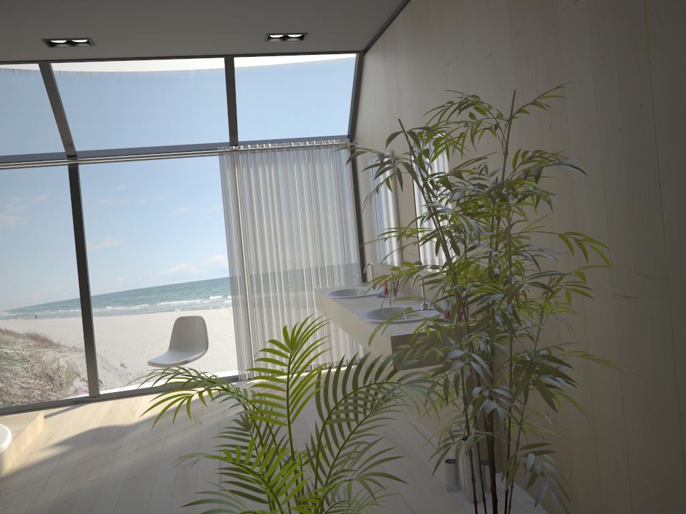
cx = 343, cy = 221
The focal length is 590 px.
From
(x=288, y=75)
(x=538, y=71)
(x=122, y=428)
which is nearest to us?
(x=538, y=71)

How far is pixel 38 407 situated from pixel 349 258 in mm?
2929

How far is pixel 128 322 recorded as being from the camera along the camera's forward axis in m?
14.8

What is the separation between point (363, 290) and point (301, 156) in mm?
1391

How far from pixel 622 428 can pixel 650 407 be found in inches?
7.8

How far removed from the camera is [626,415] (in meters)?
2.05

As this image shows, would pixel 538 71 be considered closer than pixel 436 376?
No

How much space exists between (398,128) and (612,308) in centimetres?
242

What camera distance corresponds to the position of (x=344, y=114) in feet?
50.8

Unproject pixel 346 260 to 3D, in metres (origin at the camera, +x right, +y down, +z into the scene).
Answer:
(0.03, 0.36, 5.48)

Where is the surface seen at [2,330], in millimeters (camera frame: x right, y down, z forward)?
(-7728, 2471, 13454)

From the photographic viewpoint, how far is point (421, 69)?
12.1 ft

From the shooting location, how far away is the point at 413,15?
3746mm

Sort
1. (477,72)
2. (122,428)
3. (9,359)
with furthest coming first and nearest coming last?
1. (9,359)
2. (122,428)
3. (477,72)

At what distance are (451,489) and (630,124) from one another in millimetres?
1945

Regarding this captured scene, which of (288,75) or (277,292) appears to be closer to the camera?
(277,292)

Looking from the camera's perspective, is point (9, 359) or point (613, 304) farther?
point (9, 359)

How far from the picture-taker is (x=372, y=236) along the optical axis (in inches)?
205

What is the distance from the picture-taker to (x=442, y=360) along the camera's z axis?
5.17 feet

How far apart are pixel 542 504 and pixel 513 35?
2099 mm

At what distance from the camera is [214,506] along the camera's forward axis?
9.74 ft

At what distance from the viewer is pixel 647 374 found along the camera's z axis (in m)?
1.93

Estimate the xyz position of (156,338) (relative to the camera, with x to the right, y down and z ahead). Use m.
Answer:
(-4.72, 2.96, 14.99)
